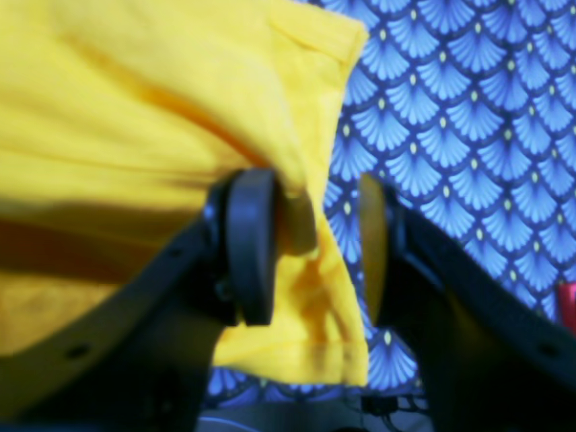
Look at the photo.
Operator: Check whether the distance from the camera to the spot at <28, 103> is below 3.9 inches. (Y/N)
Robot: N
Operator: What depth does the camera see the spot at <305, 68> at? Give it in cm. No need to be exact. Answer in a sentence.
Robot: The range from the camera to the spot at <305, 68> is 16 centimetres.
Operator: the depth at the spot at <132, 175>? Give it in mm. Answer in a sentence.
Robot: The range from the camera to the spot at <132, 175> is 126 millimetres.
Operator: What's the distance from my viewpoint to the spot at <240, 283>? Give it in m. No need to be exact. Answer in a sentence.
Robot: The spot at <240, 283> appears at a camera distance of 0.09 metres.
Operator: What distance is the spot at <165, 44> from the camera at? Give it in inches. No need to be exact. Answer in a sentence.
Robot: The depth of the spot at <165, 44> is 5 inches.
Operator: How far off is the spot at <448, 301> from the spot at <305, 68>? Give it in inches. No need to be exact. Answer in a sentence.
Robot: The segment joining the spot at <305, 68> and the spot at <448, 301> has a length of 5 inches.
